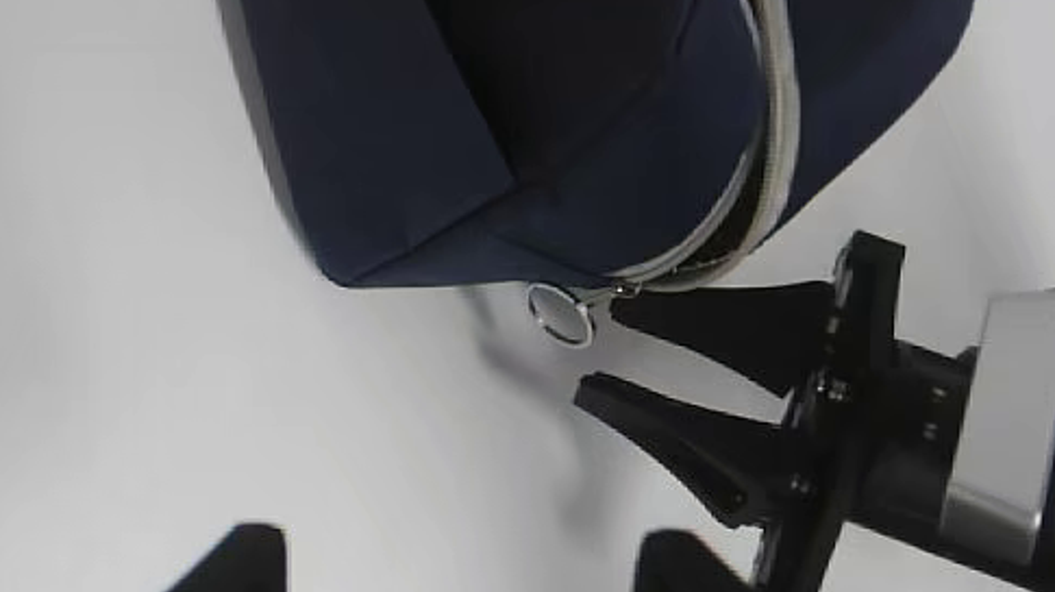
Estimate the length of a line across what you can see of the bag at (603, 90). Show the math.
True size: about 21.5 cm
Edges: (262, 90), (921, 90)
Size in pixels = 921 - 262 = 659 px
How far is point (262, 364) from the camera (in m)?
0.394
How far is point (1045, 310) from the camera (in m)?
0.284
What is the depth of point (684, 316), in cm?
37.7
